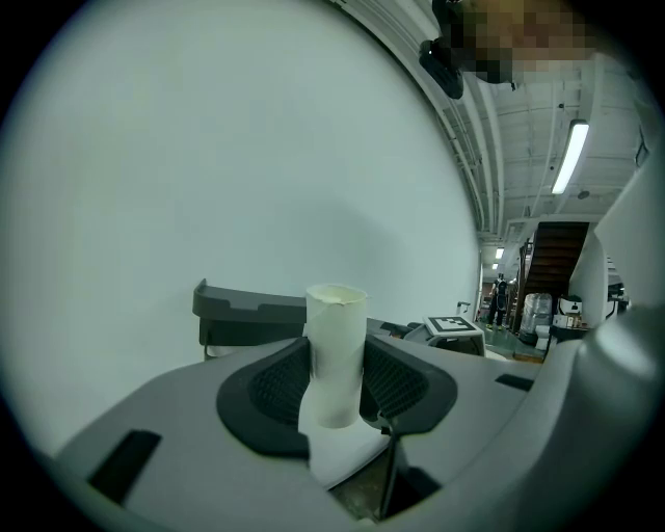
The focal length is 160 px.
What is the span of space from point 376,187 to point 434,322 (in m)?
0.35

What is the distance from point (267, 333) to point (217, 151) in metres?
0.29

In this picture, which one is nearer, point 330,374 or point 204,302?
point 330,374

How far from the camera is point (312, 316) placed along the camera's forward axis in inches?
3.41

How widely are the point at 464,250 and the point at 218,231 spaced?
1942 mm

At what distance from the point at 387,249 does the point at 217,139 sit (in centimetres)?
43.1

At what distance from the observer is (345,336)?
82mm

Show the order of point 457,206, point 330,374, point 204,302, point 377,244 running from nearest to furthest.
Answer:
1. point 330,374
2. point 204,302
3. point 377,244
4. point 457,206

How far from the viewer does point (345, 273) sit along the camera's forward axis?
0.33 meters

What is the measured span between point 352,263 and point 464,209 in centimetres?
192.2

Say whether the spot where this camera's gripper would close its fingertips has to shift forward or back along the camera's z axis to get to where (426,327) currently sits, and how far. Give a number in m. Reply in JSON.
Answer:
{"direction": "forward", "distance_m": 0.059}

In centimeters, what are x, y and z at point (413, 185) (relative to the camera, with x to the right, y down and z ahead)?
(30.2, -30.1, 52.3)

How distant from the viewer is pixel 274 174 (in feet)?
0.73

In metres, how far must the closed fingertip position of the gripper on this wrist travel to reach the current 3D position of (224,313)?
0.11

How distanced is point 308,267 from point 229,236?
13.5cm

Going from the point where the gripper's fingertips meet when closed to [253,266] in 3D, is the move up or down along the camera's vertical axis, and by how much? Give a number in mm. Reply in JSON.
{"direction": "up", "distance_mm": 50}

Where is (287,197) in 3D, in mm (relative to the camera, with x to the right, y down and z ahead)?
(-76, -109, 240)

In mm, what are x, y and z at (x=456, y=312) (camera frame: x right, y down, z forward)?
(1161, 453, 1227)

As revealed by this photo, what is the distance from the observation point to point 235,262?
199 mm

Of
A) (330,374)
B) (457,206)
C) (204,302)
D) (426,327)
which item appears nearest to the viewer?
(330,374)

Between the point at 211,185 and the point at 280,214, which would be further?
the point at 280,214

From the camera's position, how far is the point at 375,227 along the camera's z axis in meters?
0.38

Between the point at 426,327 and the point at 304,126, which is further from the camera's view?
the point at 304,126

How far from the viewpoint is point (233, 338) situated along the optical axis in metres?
0.20

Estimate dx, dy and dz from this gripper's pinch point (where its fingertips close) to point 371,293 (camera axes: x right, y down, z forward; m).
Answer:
(0.087, 0.020, 0.274)

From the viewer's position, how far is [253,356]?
0.200 ft

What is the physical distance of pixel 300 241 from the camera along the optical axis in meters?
0.26
